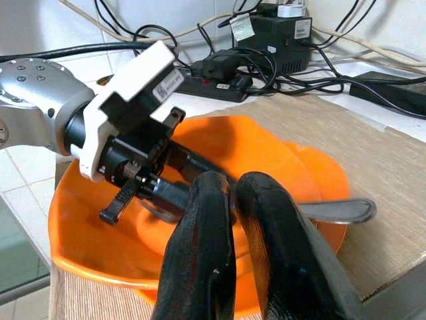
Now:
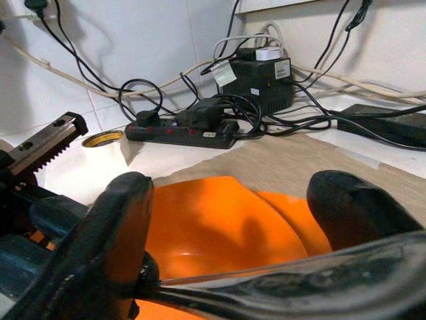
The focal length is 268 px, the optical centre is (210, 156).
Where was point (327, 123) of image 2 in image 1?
[339, 86]
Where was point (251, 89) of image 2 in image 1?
[268, 47]
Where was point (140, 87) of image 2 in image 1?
[155, 33]
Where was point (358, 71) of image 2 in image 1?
[379, 37]
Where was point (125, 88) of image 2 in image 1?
[140, 33]
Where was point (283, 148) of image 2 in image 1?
[294, 106]
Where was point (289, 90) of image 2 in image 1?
[305, 52]
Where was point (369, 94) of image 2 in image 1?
[387, 62]
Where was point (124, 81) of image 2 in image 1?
[139, 26]
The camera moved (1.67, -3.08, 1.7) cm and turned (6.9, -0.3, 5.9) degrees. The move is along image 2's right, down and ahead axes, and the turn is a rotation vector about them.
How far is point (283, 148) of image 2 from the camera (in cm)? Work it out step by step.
Match in image 1: (294, 106)
Lens distortion: small
Without the rotation = (294, 106) rotated by (-6.9, 0.3, -5.9) degrees = (290, 130)
Disparity in y = 130 - 148 = -18 px
Pixels from centre = 130 - 156 = -26 px
Depth = (focal length × move down - pixels from centre × move ahead) / disparity = (268 × (-3.08) - (-26) × 1.7) / (-18) = (-825.44 - (-44.2)) / (-18) = -781.24 / (-18) = 43.4 cm
